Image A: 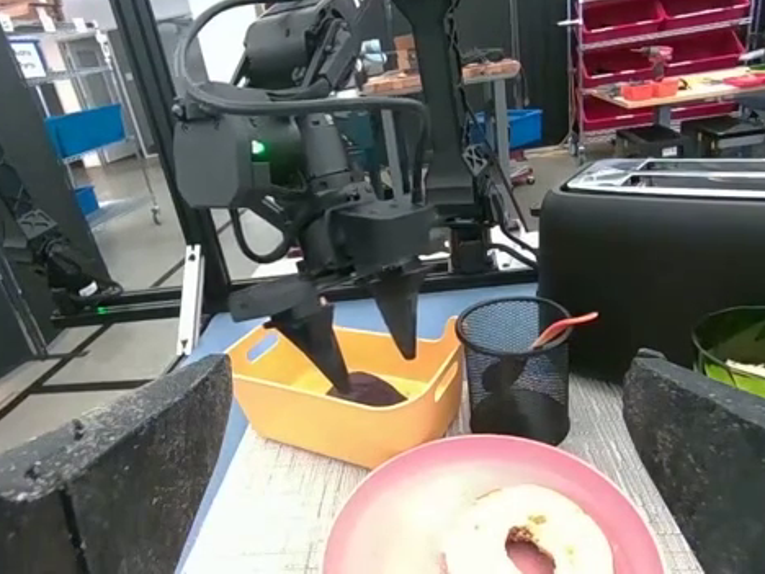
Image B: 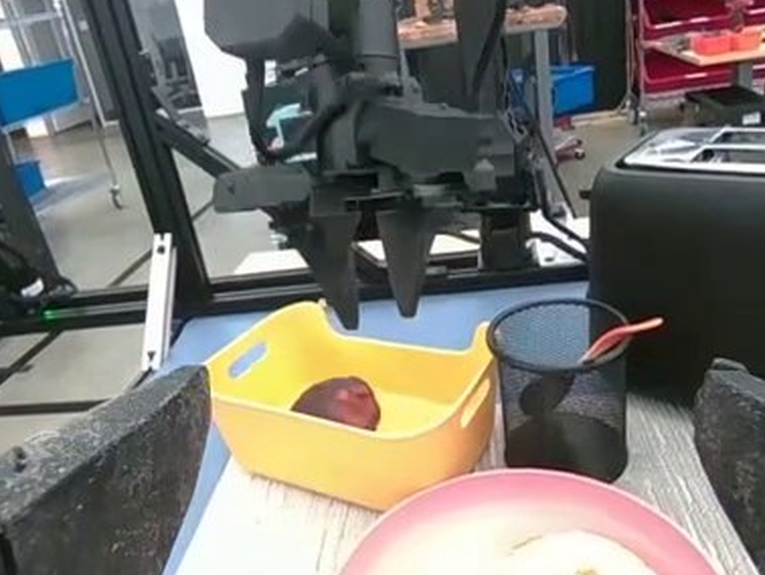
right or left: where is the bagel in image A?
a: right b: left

a

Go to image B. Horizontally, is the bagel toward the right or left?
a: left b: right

b

